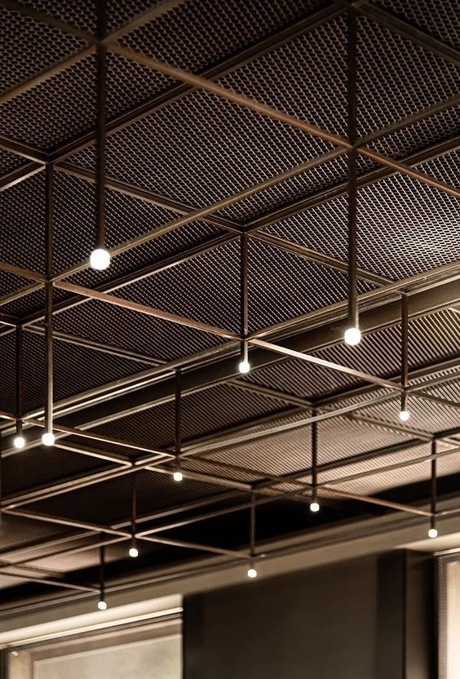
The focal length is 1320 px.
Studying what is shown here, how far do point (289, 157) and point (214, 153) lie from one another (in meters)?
0.58

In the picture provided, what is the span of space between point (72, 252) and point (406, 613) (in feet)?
29.3

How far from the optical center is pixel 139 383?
14945mm

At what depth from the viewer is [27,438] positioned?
1647 centimetres

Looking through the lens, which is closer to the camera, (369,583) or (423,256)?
(423,256)

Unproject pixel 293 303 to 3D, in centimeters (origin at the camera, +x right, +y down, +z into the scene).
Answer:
(62, -35, 1284)

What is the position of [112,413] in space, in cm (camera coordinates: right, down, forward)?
(-141, 89, 1580)

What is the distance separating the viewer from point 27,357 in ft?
46.9

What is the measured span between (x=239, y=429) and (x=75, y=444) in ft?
7.78

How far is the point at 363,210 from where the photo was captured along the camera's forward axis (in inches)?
436

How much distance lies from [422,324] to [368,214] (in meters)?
2.65

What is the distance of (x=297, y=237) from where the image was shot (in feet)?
38.0

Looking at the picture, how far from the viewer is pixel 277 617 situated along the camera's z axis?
20.5 metres

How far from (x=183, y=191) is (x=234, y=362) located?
4433 millimetres

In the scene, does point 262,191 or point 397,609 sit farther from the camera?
point 397,609

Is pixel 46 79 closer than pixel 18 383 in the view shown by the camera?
Yes

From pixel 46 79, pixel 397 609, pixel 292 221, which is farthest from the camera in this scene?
pixel 397 609

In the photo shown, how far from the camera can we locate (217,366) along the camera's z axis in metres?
15.0

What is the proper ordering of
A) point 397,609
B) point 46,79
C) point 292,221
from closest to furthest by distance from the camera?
1. point 46,79
2. point 292,221
3. point 397,609

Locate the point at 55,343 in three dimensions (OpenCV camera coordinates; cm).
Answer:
(-184, 5, 1391)

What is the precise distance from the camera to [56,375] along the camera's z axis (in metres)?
14.9

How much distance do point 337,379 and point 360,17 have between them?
7080 mm

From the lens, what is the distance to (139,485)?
19047 millimetres
